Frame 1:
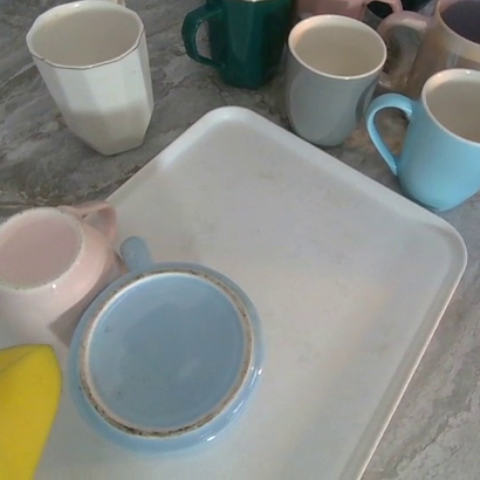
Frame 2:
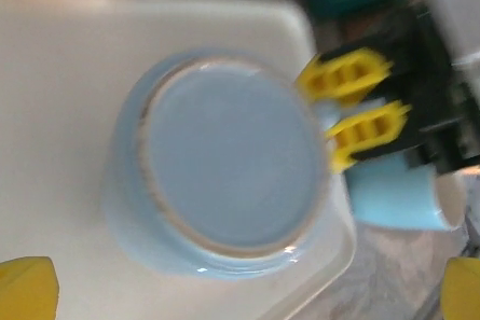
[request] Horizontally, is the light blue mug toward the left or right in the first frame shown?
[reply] right
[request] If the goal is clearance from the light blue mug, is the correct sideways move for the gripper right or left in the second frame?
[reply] left
